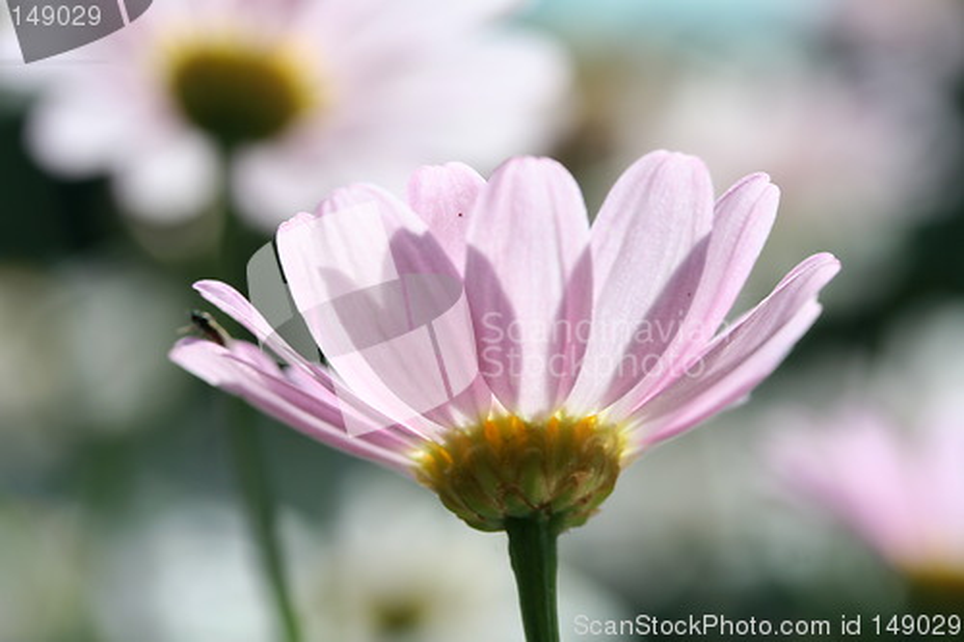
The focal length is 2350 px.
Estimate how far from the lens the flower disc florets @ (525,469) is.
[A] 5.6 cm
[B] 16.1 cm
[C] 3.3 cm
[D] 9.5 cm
B
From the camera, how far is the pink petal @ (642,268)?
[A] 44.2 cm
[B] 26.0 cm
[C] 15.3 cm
C
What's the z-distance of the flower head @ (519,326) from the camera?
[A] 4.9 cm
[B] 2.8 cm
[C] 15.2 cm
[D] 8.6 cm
C
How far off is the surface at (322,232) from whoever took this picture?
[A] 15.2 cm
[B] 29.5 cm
A
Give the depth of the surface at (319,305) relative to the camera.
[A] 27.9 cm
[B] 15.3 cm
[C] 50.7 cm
B
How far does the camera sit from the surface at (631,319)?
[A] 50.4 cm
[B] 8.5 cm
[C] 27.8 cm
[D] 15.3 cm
D
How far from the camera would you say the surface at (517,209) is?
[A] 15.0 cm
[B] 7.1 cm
A
